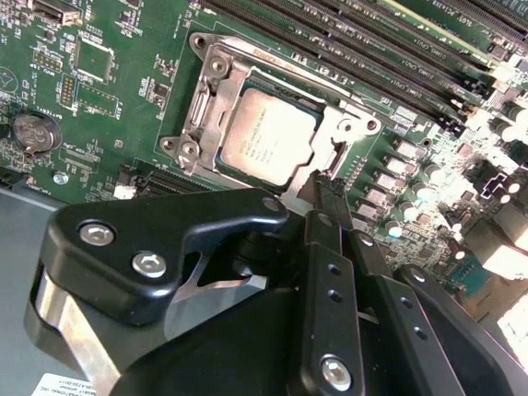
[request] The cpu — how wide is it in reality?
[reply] 4.3 cm
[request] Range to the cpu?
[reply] 18.7 cm
